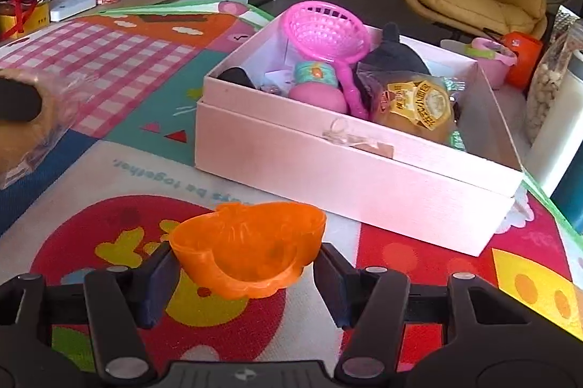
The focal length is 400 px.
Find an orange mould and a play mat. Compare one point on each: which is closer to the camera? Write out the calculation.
Orange mould: pixel (248, 247), depth ≈ 11.9 cm
Play mat: pixel (111, 94), depth ≈ 33.4 cm
Comparison: 11.9 < 33.4
Closer to the camera: orange mould
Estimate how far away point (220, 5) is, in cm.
55.3
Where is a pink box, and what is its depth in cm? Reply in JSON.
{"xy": [353, 169], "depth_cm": 22.1}
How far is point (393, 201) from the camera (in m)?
0.222
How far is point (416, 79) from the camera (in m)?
0.253
